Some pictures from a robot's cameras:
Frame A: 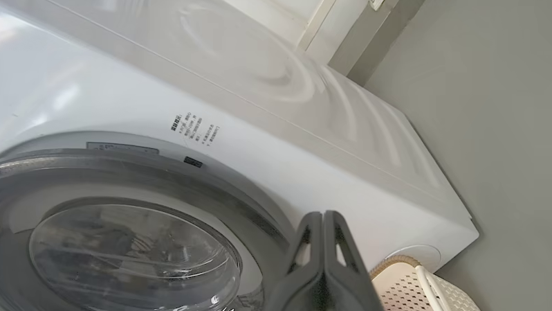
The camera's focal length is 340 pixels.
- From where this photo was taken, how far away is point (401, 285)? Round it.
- Approximately 20 inches.
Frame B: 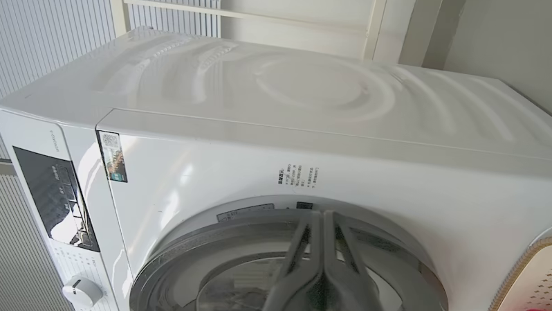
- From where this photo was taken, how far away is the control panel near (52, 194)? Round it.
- Approximately 18 inches.
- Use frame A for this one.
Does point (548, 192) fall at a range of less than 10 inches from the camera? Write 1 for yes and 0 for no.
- 0
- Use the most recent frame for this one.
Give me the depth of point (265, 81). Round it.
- About 21 inches.
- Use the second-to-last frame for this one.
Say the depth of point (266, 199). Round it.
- Its depth is about 17 inches.
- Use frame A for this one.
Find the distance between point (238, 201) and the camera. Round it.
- 16 inches or so.
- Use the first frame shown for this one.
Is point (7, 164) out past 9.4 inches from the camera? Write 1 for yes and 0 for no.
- 1
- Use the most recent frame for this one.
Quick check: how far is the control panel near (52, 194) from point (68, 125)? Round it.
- The distance is about 4 inches.
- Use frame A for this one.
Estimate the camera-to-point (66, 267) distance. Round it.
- 21 inches.
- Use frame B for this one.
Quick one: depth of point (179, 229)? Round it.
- That's 18 inches.
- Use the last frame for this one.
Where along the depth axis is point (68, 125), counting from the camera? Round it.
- About 16 inches.
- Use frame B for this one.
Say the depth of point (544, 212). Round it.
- 16 inches, roughly.
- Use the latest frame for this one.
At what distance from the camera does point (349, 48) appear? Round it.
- 47 inches, roughly.
